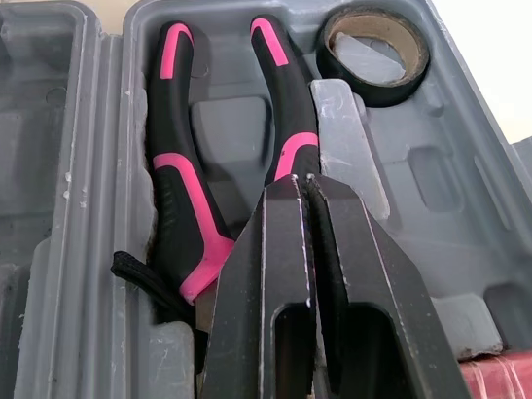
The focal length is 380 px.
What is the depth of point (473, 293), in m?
0.105
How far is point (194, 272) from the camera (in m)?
0.096
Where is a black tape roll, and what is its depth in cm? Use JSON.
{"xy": [359, 19], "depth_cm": 14.8}
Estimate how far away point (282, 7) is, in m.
0.146
